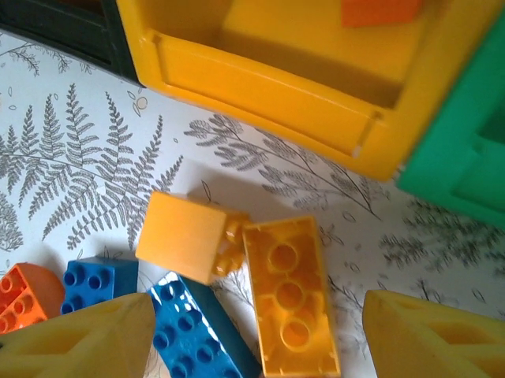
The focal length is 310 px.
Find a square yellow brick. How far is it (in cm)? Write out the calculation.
Pixel: (185, 237)
Endpoints: (142, 227), (245, 253)
Size in pixels = sqrt((245 - 142)^2 + (253 - 227)^2) = 106 px
True size: about 4.8 cm
Distance = focal length * true size / size in pixels = 310 * 4.8 / 106 = 14.0 cm
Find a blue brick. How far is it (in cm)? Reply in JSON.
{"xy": [193, 335], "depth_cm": 14.1}
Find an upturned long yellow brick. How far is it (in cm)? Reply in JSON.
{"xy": [288, 295], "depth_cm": 13.1}
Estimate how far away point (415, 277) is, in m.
0.135
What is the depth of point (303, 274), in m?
0.130
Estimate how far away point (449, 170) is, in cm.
9.6
